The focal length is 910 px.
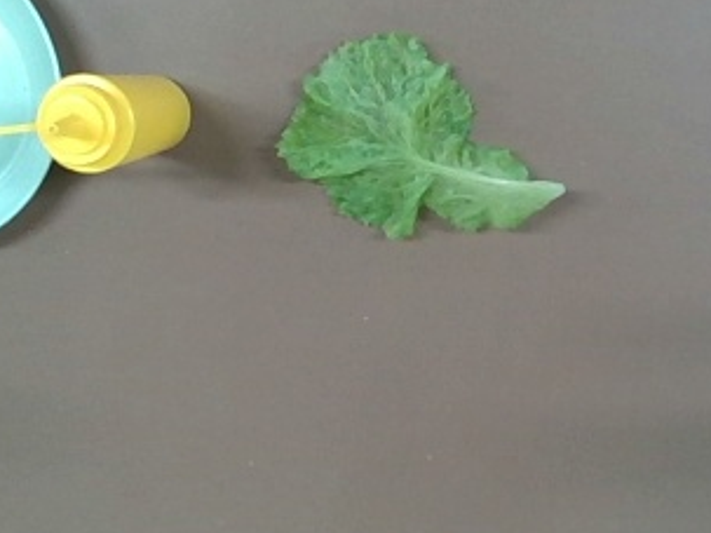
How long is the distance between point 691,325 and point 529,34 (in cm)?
21.8

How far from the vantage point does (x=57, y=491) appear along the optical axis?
0.639 metres

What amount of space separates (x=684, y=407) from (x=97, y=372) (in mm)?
396

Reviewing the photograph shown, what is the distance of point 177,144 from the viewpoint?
585 mm

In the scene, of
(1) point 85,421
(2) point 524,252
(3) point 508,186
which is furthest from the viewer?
(1) point 85,421

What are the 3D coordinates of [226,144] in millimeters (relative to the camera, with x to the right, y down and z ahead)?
(-82, -78, 585)

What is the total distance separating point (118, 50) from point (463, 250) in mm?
253

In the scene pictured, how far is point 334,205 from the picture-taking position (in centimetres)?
58.9

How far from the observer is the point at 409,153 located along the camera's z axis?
1.826 feet

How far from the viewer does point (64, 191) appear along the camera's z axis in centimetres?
59.7

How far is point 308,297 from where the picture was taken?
0.602 metres

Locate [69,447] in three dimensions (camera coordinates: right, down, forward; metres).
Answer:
(-0.196, 0.124, 0.631)

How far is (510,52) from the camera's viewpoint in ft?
1.850

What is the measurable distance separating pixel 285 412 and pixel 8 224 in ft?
0.722

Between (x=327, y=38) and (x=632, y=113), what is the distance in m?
0.198

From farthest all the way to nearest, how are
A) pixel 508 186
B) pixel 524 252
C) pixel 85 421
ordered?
pixel 85 421 → pixel 524 252 → pixel 508 186

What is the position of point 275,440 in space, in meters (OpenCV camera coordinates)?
(-0.054, 0.118, 0.622)

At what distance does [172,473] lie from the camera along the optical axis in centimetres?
63.1

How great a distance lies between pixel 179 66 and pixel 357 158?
0.128 m

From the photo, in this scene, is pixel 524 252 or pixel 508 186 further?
pixel 524 252

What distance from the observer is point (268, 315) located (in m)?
0.606

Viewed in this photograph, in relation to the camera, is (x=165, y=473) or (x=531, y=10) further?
(x=165, y=473)
